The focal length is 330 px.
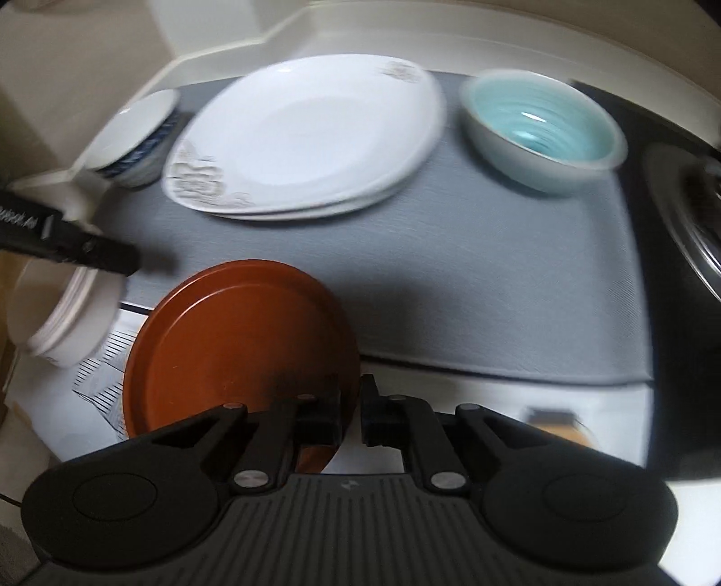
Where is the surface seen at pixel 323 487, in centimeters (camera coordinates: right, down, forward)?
(-0.5, 3.4, 5.6)

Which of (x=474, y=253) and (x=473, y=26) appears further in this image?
(x=473, y=26)

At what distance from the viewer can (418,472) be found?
6.0 cm

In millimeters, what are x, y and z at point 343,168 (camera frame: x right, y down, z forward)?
(-5, -94, 223)

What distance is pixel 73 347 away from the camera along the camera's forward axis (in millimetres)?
192

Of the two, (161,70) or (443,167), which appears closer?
(443,167)

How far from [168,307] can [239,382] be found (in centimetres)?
5.7

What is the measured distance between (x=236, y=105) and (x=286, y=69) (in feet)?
0.204

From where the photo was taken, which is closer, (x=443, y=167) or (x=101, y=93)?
(x=443, y=167)

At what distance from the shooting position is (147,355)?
0.153 meters

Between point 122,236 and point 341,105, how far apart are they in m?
0.231

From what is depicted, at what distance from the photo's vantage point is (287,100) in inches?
10.78

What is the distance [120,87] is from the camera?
27.0 cm

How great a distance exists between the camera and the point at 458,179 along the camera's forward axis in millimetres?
219

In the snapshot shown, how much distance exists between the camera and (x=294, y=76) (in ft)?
0.889

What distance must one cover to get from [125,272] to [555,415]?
0.254m

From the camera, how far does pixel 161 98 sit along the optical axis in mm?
259

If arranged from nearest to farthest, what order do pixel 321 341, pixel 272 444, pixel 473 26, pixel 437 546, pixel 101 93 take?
pixel 437 546, pixel 272 444, pixel 321 341, pixel 101 93, pixel 473 26

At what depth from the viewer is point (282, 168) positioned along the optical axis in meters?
0.236

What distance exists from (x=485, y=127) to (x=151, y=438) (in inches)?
8.78

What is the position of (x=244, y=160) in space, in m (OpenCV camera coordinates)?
(-0.086, -0.115, 0.245)

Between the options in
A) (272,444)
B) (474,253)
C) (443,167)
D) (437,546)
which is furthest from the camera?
(443,167)

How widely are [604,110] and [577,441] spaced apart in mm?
338
